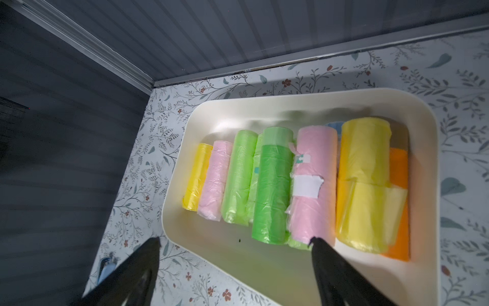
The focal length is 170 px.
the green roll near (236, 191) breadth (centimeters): 4.3
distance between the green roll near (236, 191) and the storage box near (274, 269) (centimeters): 12.0
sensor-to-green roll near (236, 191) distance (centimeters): 28.8
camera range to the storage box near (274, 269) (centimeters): 25.7
